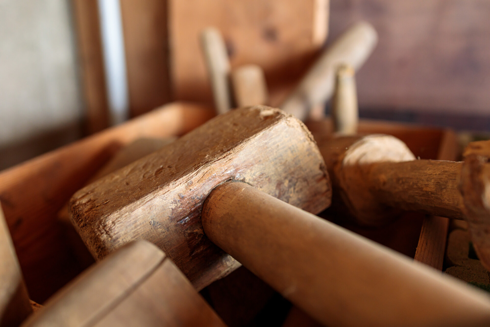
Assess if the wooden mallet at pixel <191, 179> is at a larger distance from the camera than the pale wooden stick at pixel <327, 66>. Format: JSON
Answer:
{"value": false}
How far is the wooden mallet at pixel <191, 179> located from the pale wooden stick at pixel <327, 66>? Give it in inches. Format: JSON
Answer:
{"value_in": 9.8}
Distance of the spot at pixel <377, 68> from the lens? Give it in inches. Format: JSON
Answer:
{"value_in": 20.2}
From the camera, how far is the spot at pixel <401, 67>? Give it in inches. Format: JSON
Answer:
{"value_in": 19.7}
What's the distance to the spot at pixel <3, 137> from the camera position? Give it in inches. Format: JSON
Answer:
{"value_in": 20.6}
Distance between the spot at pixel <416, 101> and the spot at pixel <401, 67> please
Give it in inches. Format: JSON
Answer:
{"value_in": 1.6}
